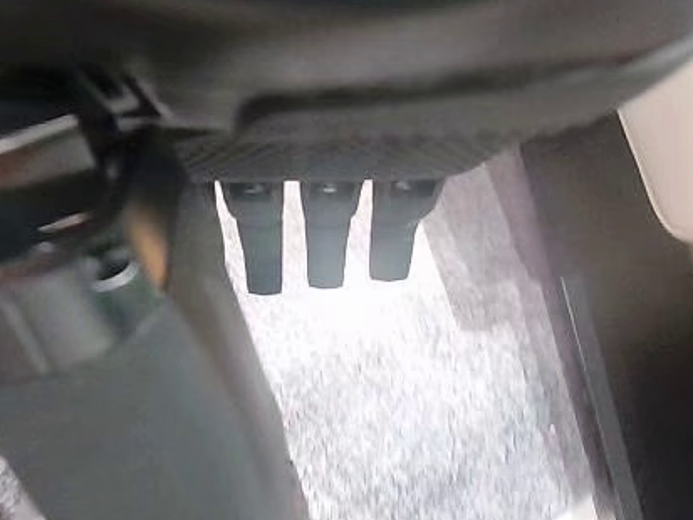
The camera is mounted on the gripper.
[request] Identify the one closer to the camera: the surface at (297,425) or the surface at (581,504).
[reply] the surface at (297,425)
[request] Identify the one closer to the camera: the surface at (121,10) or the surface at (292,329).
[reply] the surface at (121,10)
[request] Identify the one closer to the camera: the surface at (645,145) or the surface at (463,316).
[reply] the surface at (645,145)
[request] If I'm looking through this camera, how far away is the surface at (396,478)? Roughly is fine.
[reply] 59 cm
